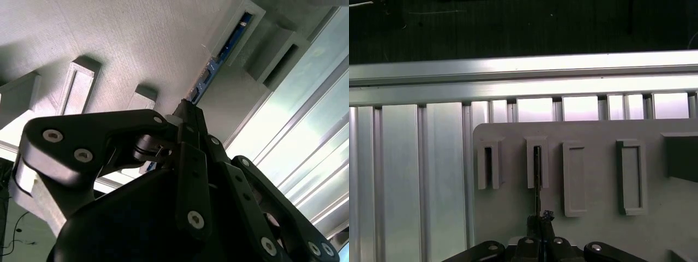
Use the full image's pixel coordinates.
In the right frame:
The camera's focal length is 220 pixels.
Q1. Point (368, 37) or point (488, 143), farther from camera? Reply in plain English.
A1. Looks like point (368, 37).

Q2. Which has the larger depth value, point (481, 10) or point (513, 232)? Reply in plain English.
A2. Point (481, 10), by depth.

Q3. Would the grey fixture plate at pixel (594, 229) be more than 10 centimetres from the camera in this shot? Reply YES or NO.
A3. YES

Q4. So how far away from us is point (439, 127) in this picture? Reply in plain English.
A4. Roughly 18.7 centimetres from the viewpoint.

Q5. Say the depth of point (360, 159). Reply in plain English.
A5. That's 18.6 centimetres.

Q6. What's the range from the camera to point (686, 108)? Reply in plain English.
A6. It's about 18.7 centimetres away.

